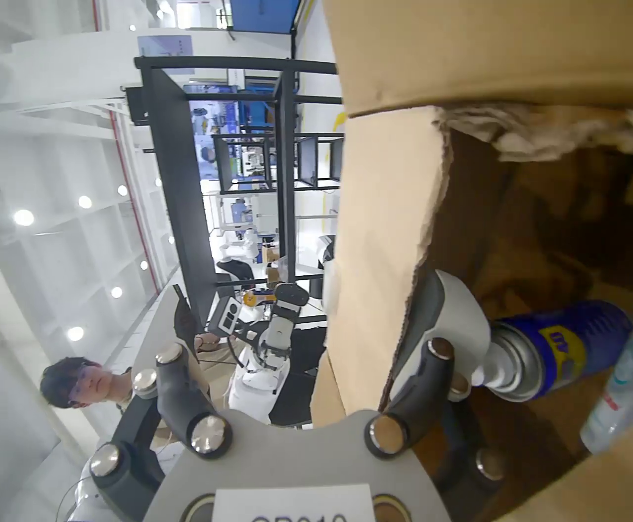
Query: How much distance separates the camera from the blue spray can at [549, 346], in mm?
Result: roughly 108 millimeters
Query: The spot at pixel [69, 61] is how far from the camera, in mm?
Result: roughly 2288 millimeters
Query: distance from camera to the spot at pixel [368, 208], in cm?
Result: roughly 12.7 centimeters
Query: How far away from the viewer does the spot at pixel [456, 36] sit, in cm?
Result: roughly 6.2 centimeters
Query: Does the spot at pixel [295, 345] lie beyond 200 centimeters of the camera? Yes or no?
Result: no
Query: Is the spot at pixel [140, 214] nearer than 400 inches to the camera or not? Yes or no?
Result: yes
